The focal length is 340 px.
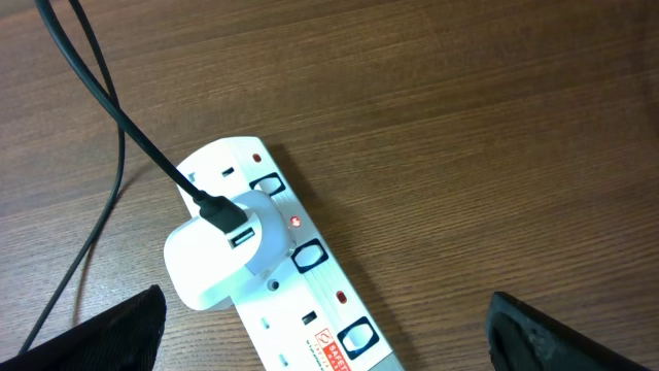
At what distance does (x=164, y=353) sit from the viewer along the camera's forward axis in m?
0.22

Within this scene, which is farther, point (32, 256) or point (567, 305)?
point (32, 256)

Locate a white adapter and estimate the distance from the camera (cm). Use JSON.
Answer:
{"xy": [215, 257], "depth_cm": 17.5}

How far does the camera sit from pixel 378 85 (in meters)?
0.27

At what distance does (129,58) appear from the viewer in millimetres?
307

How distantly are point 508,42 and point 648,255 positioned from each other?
175mm

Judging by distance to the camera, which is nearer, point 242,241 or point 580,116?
point 242,241

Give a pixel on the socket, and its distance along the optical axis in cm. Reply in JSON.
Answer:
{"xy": [308, 299], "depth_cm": 19.2}

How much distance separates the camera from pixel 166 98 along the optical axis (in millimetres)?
286

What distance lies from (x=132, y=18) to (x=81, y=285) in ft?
0.83

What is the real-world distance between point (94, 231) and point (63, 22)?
0.23 metres

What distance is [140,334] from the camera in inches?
3.25

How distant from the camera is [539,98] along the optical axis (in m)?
0.24

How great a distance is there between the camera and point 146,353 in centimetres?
8.6

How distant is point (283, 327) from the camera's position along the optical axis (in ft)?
0.62

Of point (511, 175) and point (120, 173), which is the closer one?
point (511, 175)

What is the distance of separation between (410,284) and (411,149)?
0.10 metres

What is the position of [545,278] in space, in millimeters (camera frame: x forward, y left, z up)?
(204, -135, -58)

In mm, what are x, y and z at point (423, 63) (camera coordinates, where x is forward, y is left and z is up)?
(267, -78, 97)
